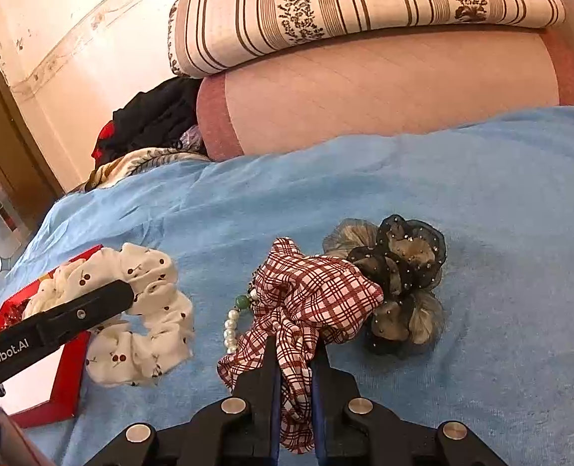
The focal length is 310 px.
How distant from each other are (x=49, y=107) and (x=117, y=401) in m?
1.278

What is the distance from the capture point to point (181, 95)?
26.52 inches

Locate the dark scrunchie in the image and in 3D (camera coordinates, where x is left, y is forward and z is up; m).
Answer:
(401, 281), at (-0.067, 0.169, -0.027)

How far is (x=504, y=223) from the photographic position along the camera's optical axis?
0.228m

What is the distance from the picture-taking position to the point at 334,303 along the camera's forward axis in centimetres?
11.4

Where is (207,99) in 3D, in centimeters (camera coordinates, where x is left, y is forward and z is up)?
(16.2, 57.4, 27.5)

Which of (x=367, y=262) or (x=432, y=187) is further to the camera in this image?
(x=432, y=187)

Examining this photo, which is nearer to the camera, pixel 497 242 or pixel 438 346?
pixel 438 346

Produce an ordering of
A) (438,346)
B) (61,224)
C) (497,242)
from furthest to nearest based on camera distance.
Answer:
(61,224), (497,242), (438,346)

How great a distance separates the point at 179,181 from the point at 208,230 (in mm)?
238

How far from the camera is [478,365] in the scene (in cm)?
14.8

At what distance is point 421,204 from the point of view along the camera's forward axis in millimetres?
281

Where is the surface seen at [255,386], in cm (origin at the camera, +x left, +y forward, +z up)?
(1.0, 8.3, -4.5)

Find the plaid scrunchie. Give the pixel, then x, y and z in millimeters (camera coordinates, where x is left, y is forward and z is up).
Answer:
(311, 296), at (-10, 118, -25)

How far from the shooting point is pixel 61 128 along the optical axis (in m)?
0.968

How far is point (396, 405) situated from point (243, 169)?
16.74 inches

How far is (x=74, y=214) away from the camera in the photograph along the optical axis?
0.609m

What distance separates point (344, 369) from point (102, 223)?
1.755 feet

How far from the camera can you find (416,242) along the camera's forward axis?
178 millimetres
